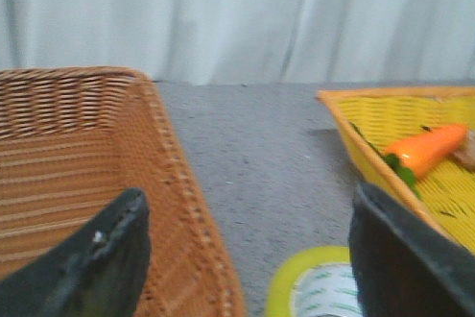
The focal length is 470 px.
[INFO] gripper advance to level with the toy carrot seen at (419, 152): 32.4 centimetres.
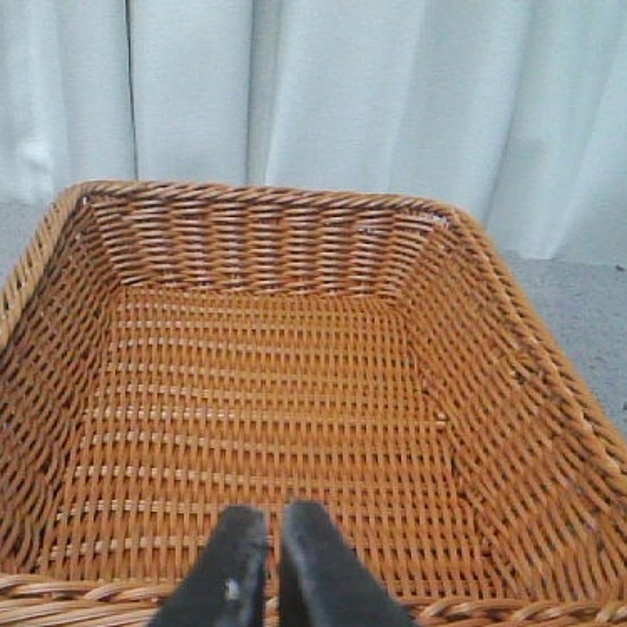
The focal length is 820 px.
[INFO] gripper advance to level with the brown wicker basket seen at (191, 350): 31.0 centimetres.
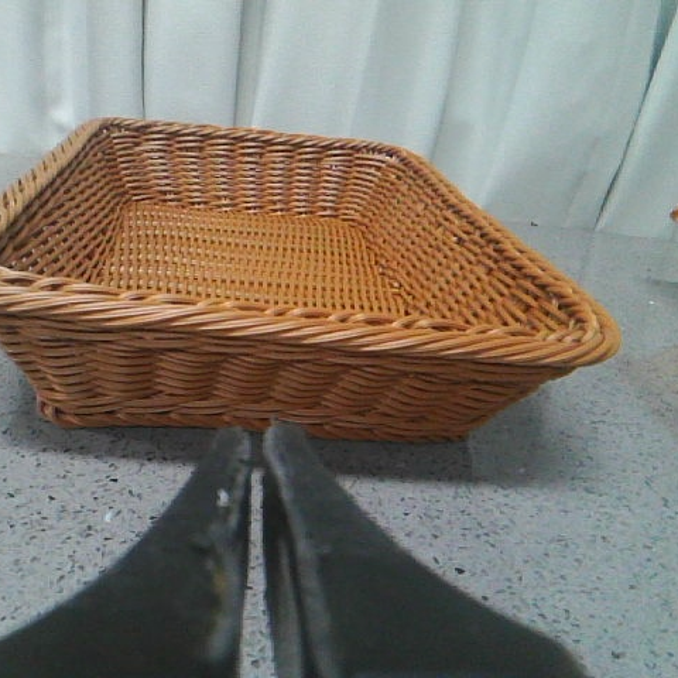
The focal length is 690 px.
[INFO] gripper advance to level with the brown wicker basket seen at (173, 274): 27.3 centimetres.
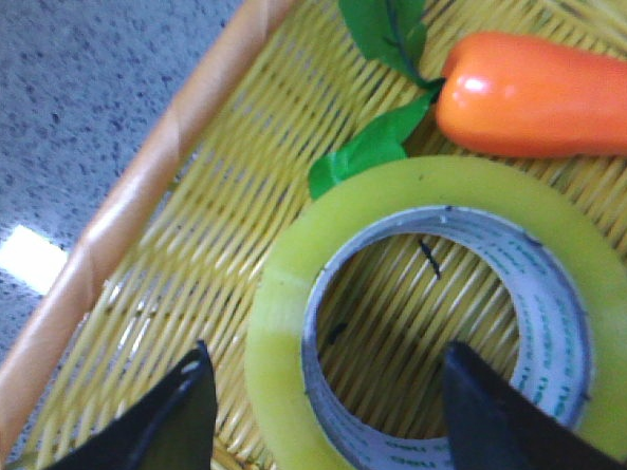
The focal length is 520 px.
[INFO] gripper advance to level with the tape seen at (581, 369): 2.6 centimetres.
